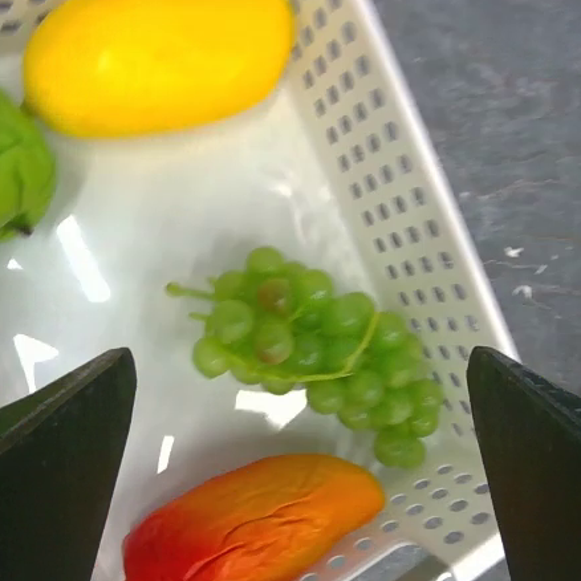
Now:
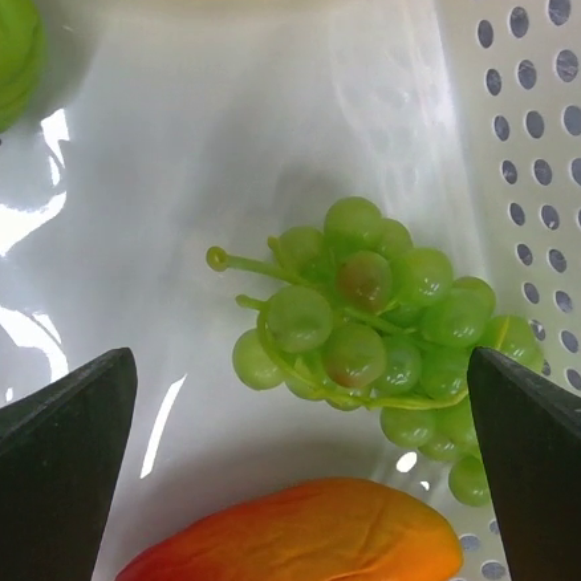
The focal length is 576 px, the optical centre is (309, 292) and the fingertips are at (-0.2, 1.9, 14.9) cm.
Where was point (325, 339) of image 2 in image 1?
[249, 331]
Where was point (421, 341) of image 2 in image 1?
[324, 336]
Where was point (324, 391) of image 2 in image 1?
[257, 373]
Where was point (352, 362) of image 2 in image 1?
[267, 344]
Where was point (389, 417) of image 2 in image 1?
[311, 393]
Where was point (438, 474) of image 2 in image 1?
[367, 447]
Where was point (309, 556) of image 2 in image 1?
[263, 494]
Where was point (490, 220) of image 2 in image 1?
[367, 256]
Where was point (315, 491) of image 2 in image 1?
[268, 459]
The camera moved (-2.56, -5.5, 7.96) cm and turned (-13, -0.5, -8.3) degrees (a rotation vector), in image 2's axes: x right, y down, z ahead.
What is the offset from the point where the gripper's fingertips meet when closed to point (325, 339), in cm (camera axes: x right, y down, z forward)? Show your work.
Same point in image 1: (249, 331)
Lens distortion: small
With the camera's turn undone = (249, 331) rotated by (13, 0.5, 8.3) degrees = (258, 191)
Parallax in y = 191 - 339 = -148 px
Pixels from centre = 191 - 292 = -101 px
Depth = (focal length * move down - pixels from centre * move ahead) / parallax = (576 * (-5.5) - (-101) * 7.96) / (-148) = (-3168 - (-803.96)) / (-148) = -2364.04 / (-148) = 16.0 cm
Right of the camera = (x - centre x) * depth / focal length = (325 - 309) * 16.0 / 576 = 0.4 cm
Down from the camera = (y - centre y) * depth / focal length = (339 - 292) * 16.0 / 576 = 1.3 cm
From the fingertips = (right, down, depth) - fingertips = (0.4, 1.3, 16.0) - (-0.2, 1.9, 14.9) = (0.6, -0.6, 1.1) cm
If I closed now, would that point be between the fingertips? maybe
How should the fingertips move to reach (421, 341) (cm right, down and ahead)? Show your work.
Same point in image 1: (324, 336)
Lens distortion: small
With the camera's turn undone = (324, 336) rotated by (13, 0.5, 8.3) degrees = (332, 207)
Parallax in y = 207 - 341 = -134 px
Pixels from centre = 207 - 292 = -85 px
Depth = (focal length * move down - pixels from centre * move ahead) / parallax = (576 * (-5.5) - (-85) * 7.96) / (-134) = (-3168 - (-676.6)) / (-134) = -2491.4 / (-134) = 18.6 cm
Right of the camera = (x - centre x) * depth / focal length = (421 - 309) * 18.6 / 576 = 3.6 cm
Down from the camera = (y - centre y) * depth / focal length = (341 - 292) * 18.6 / 576 = 1.6 cm
From the fingertips = (right, down, depth) - fingertips = (3.6, 1.6, 18.6) - (-0.2, 1.9, 14.9) = (3.8, -0.3, 3.7) cm
If I closed now, would that point be between the fingertips? no
